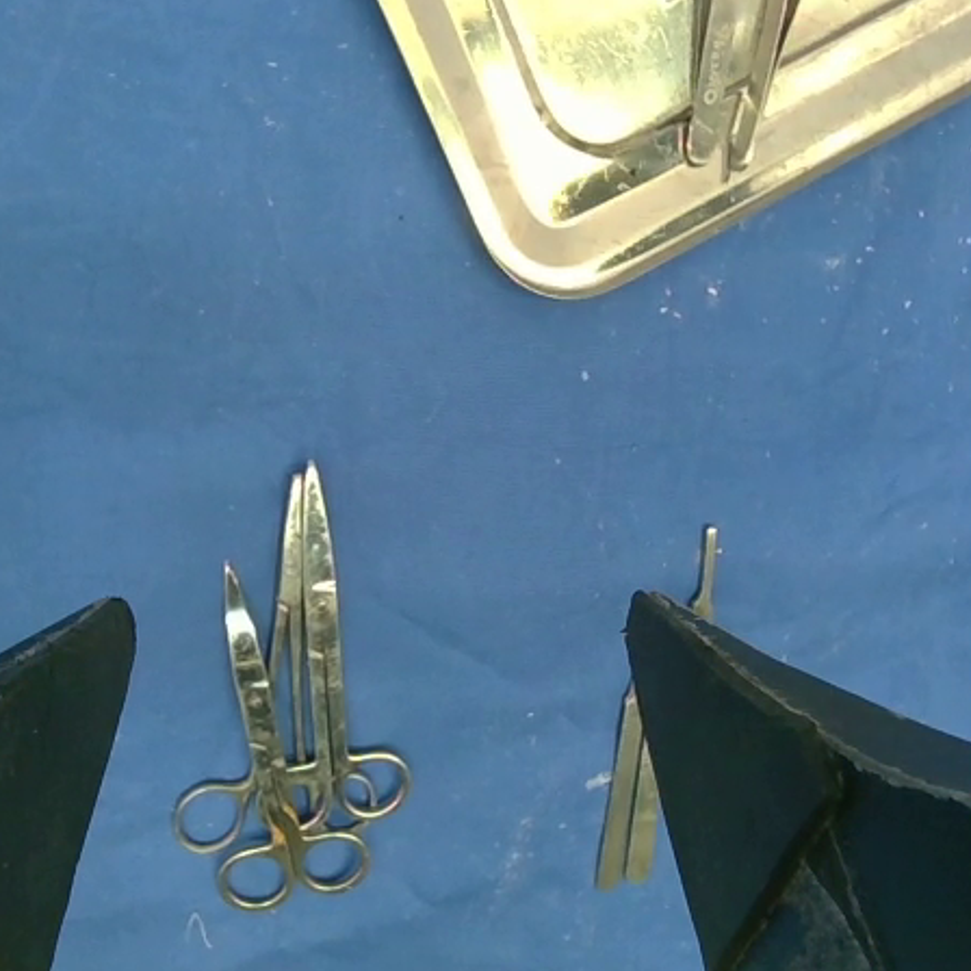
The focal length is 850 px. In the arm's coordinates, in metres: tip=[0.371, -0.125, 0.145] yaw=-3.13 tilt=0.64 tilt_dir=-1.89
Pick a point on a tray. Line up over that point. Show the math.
Tray: at (547, 48)
Spot straight below the gripper: (303, 455)
Error right in the image ≈ 0.076 m
Error up in the image ≈ 0.122 m
Image right, in the arm's axes = (cos(yaw), sin(yaw)) = (cos(-3.13), sin(-3.13)) = (-1.000, -0.012)
Image up, in the arm's axes = (-sin(yaw), cos(yaw)) = (0.012, -1.000)
Move = error right × image right + error up × image up = 0.076 × (-1.000, -0.012) + 0.122 × (0.012, -1.000) = (-0.075, -0.123) m
Target = tip + move = (0.371, -0.125) + (-0.075, -0.123) = (0.296, -0.248) m
Distance to move = √((-0.075)² + (-0.123)²) = 0.144 m
Lined up before moving (within 0.02 m)? 0.144 ≥ 0.02, so no
